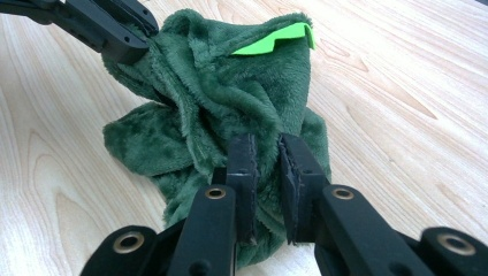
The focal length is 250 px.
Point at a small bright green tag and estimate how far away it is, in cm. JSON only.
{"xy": [298, 30], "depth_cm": 11.8}
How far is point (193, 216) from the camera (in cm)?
6.1
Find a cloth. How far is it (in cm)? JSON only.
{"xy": [237, 93], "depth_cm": 10.6}
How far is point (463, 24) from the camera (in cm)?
27.6
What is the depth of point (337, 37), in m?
0.269
